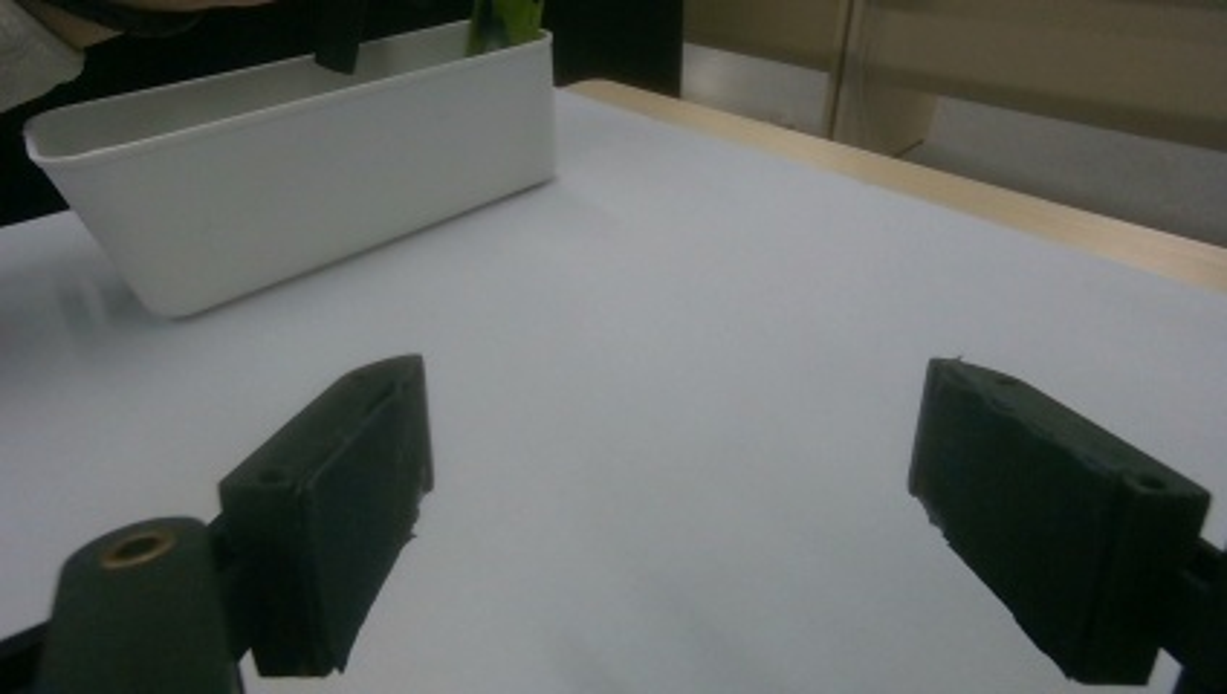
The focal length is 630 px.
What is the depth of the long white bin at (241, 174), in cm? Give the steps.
Real size ≈ 25.6 cm
Edges: (84, 220), (551, 119)
Size in the image = √((551 - 84)² + (220 - 119)²) = 478 px
Distance from the camera = focal length · real size / size in the image = 630 · 25.6 / 478 = 33.7 cm
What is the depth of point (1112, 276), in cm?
32.3
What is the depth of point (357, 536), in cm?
7.0
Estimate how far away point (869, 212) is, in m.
0.391
